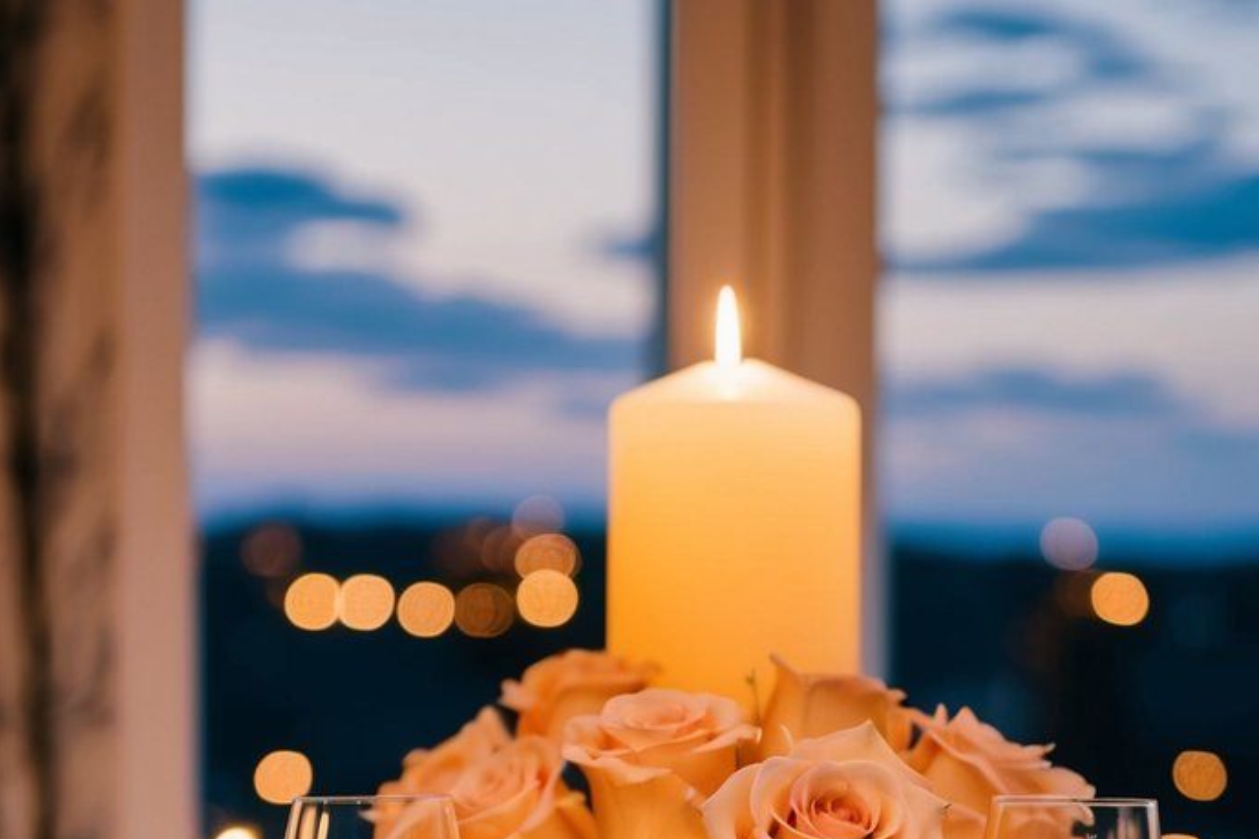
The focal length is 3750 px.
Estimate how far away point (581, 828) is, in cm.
105.3
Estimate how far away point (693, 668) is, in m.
1.151
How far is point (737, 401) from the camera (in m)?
1.151
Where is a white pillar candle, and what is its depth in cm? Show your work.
Position in the image: (731, 523)
Opposite edges: (731, 291), (735, 697)
Apparent size = √((735 - 731)² + (697 - 291)²) = 406 px
Physical size ≈ 12.4 cm
Distance = focal length · physical size / apparent size = 3750 · 12.4 / 406 = 114.5 cm
